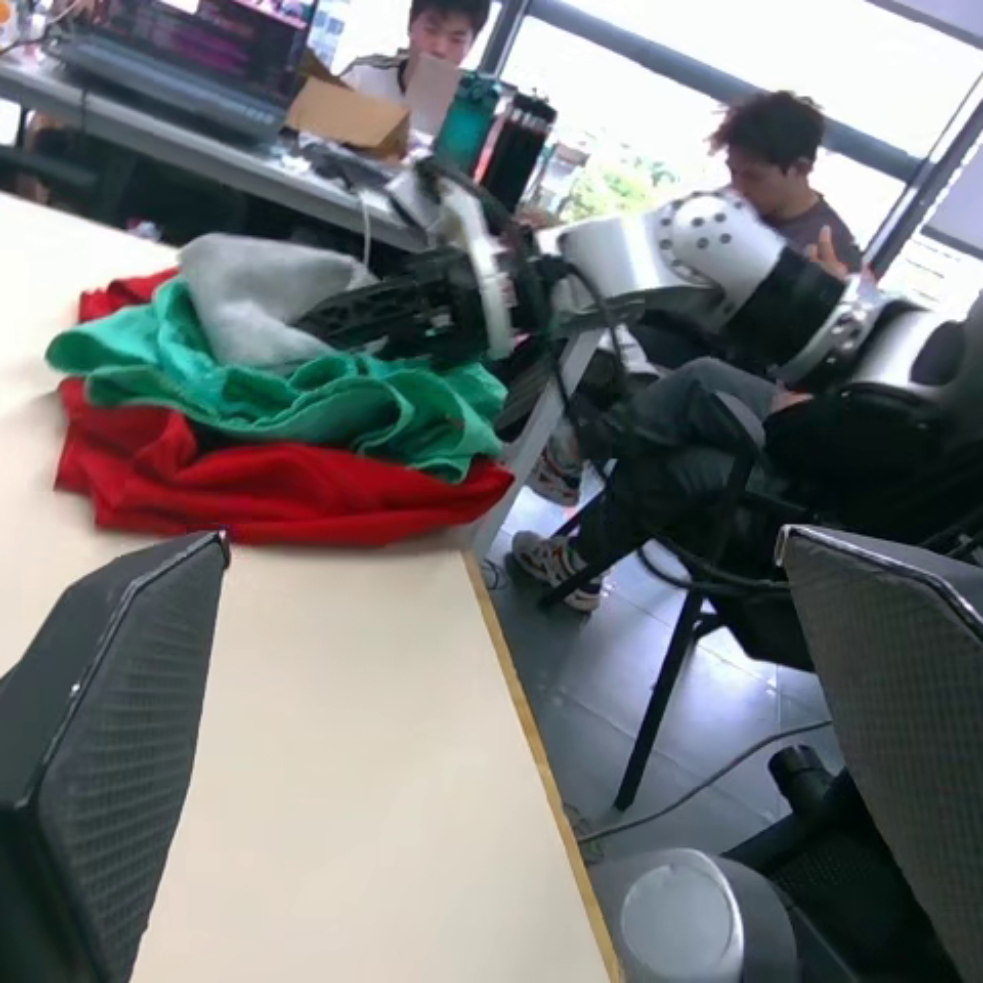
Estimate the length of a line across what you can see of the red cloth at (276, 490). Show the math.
Actual size ≈ 17.4 cm
Opposite edges: (65, 448), (452, 525)
Apparent size = √((452 − 65)² + (525 − 448)²) = 395 px
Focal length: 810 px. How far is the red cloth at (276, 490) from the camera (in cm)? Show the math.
Depth = focal length × actual size / apparent size = 810 × 17.4 / 395 = 35.7 cm
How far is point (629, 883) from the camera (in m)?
0.408
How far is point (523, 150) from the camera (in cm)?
96.6
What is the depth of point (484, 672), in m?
0.331
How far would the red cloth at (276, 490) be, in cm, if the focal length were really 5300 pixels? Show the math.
Depth = focal length × actual size / apparent size = 5300 × 17.4 / 395 = 233.5 cm
